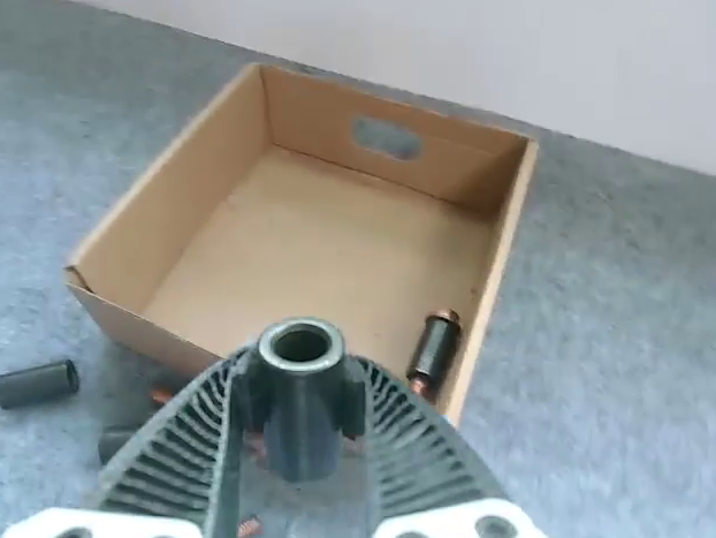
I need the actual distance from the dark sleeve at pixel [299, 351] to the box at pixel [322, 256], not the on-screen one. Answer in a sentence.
The straight-line distance between the dark sleeve at pixel [299, 351] and the box at pixel [322, 256] is 22.1 centimetres.
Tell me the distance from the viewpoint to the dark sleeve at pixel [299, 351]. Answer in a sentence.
Along the camera's viewing axis, the dark sleeve at pixel [299, 351] is 11.7 centimetres out.
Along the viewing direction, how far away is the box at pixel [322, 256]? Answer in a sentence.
The box at pixel [322, 256] is at a depth of 33.7 centimetres.
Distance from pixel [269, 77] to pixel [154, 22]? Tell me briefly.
The Euclidean distance from pixel [154, 22] to pixel [269, 77] measures 24.1 centimetres.
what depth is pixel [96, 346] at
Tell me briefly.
The distance from the camera to pixel [96, 346] is 30.1 centimetres.
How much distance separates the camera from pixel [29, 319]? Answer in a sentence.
Relative to the camera, pixel [29, 319] sits at a depth of 31.0 centimetres.
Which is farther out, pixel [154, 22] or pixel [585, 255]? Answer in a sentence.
Between pixel [154, 22] and pixel [585, 255], the one lying at greater depth is pixel [154, 22].
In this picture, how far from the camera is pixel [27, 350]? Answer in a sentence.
By my estimate, pixel [27, 350] is 29.8 centimetres from the camera.
